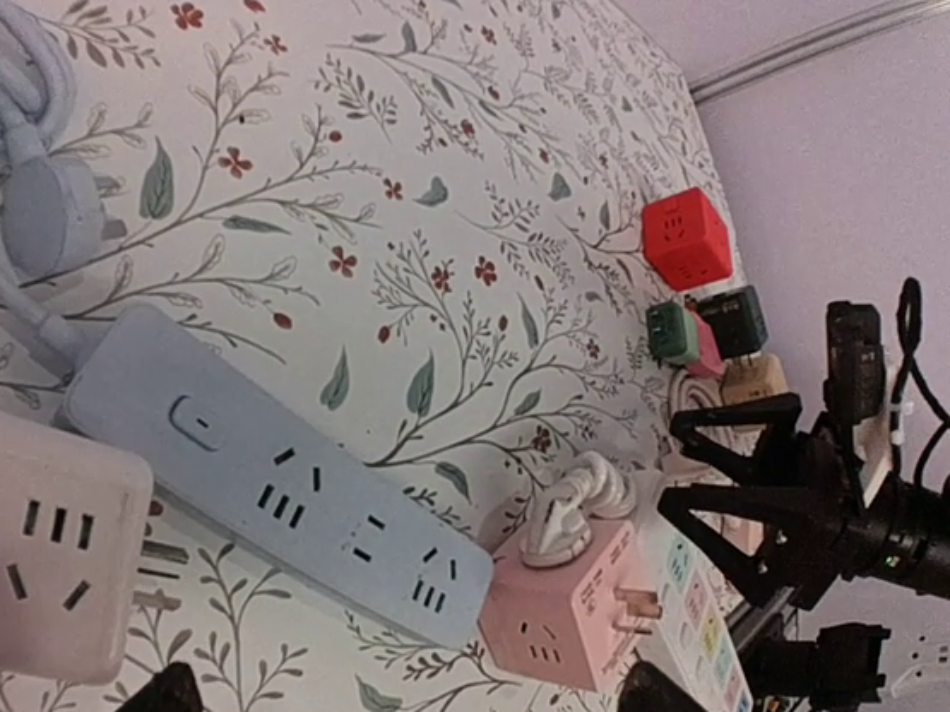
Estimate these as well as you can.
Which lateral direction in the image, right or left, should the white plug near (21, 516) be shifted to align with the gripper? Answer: right
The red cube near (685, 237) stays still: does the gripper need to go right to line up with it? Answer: yes
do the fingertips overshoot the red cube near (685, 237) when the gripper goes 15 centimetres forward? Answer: no
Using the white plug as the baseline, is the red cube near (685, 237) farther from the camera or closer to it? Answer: farther
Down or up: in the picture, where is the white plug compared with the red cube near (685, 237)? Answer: down
